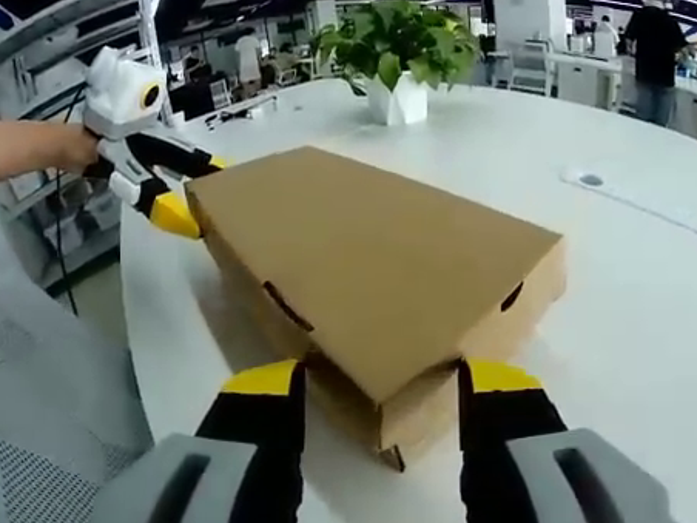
**Question:** The spot at pixel x=114, y=312 to the spot at pixel x=542, y=306, how far, in centimetres? Answer in JSON.
**Answer:** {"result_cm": 206.2}

**Question:** camera to the spot at pixel x=307, y=118 distance pls
[centimetres] Answer in JSON.
**Answer:** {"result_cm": 88.8}

**Question:** 87 cm — is the spot at pixel x=350, y=155 closer than that to the camera? Answer in JSON.
**Answer:** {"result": true}

**Question:** Need the farther of the spot at pixel x=414, y=323 and the spot at pixel x=542, y=306 from the camera. Answer in JSON.
**Answer:** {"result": "spot at pixel x=542, y=306"}

**Question:** distance camera the spot at pixel x=147, y=28
[centimetres] Answer in JSON.
**Answer:** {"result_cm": 145.2}

**Question:** Camera-to-spot at pixel x=114, y=312 range, in centimetres? Answer in JSON.
**Answer:** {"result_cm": 154.8}

